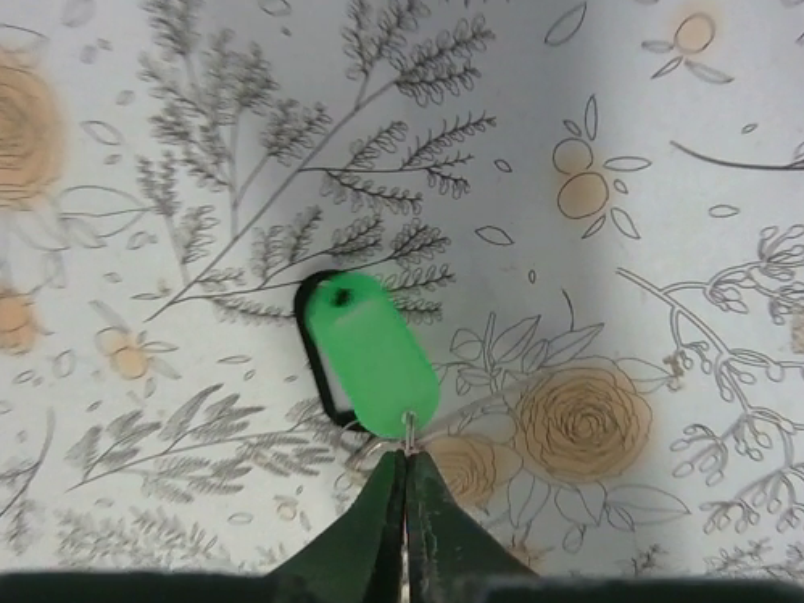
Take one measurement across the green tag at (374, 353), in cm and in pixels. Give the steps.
Physical size ≈ 2.3 cm
Edges: (335, 376), (412, 332)
Size in pixels = √((412 − 335)² + (376 − 332)²) = 89 px
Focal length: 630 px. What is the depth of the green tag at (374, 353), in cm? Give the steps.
Depth = focal length × physical size ÷ size in pixels = 630 × 2.3 ÷ 89 = 16.3 cm
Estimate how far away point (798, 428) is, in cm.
17.9
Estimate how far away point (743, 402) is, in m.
0.177
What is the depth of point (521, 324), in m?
0.175
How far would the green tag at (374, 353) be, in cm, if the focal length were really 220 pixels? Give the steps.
Depth = focal length × physical size ÷ size in pixels = 220 × 2.3 ÷ 89 = 5.7 cm
